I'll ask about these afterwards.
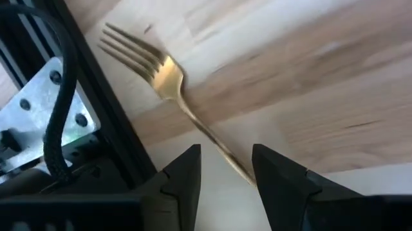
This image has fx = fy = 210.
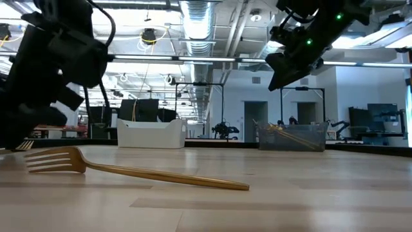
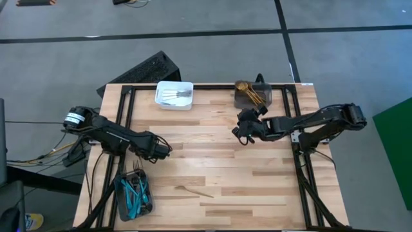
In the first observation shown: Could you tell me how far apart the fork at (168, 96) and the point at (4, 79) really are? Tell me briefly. The distance is about 0.160 m.
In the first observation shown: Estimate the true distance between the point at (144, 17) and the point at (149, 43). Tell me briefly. They're about 0.015 m apart.
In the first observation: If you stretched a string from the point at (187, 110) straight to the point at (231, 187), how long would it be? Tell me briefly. 0.061 m or so.
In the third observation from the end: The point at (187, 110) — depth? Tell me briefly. Roughly 0.134 m.
